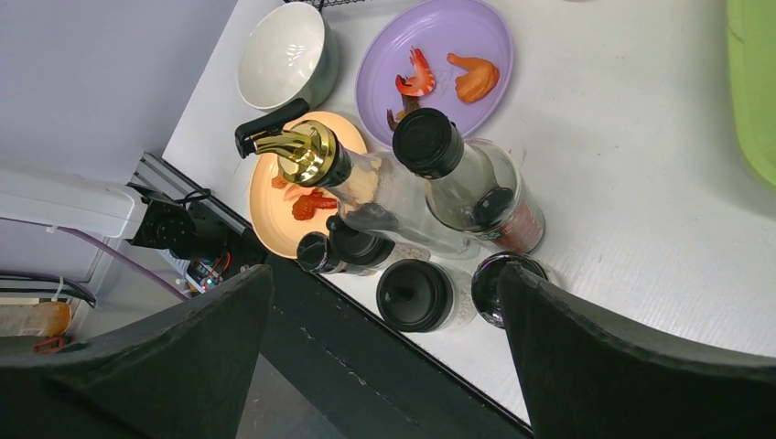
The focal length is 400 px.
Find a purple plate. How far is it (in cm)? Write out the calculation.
Position in the image: (459, 26)
Edges: (357, 81), (512, 58)
Span in the image = √((512 - 357)² + (81 - 58)²) = 157 px
Physical span ≈ 19.4 cm
Distance from the camera = focal length × physical span / span in the image = 400 × 19.4 / 157 = 49.4 cm
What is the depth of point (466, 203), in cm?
23.9
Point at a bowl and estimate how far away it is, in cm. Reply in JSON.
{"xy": [289, 61], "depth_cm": 61.1}
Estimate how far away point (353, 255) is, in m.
0.365
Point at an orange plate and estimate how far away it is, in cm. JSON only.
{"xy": [278, 229], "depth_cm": 54.7}
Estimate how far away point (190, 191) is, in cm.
67.0
